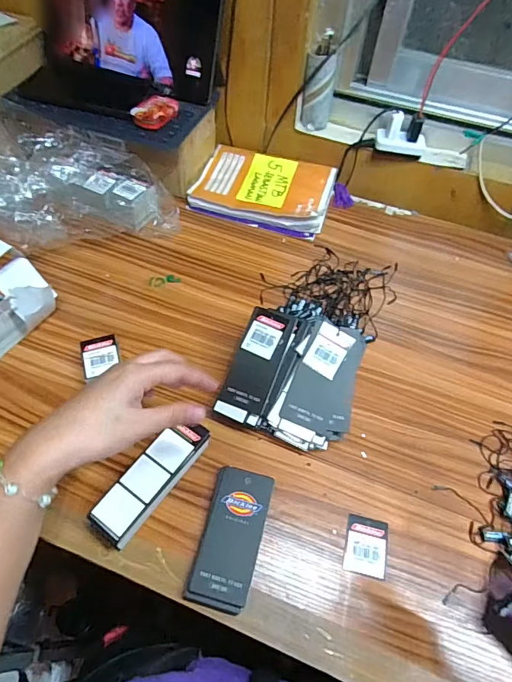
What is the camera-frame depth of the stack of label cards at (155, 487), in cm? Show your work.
Edge pixels: (198, 425), (104, 537)
True span across the line of sight ≈ 13.7 cm
Apparent span = √((198 - 104)² + (537 - 425)²) = 146 px
Focal length ≈ 430 px
Depth = focal length · true span / apparent span = 430 · 13.7 / 146 = 40.3 cm
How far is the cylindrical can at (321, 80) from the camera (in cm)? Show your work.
Edge pixels: (326, 28), (313, 131)
True span across the line of sight ≈ 15.4 cm
Apparent span = √((326 - 313)² + (131 - 28)²) = 104 px
Depth = focal length · true span / apparent span = 430 · 15.4 / 104 = 63.7 cm
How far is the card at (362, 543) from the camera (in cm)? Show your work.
Edge pixels: (369, 518), (363, 575)
True span across the line of sight ≈ 5.3 cm
Apparent span = √((369 - 363)² + (575 - 518)²) = 57 px
Depth = focal length · true span / apparent span = 430 · 5.3 / 57 = 40.0 cm
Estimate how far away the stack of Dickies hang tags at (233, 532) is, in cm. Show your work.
Edge pixels: (251, 472), (211, 609)
True span across the line of sight ≈ 12.8 cm
Apparent span = √((251 - 211)² + (609 - 472)²) = 143 px
Depth = focal length · true span / apparent span = 430 · 12.8 / 143 = 38.5 cm
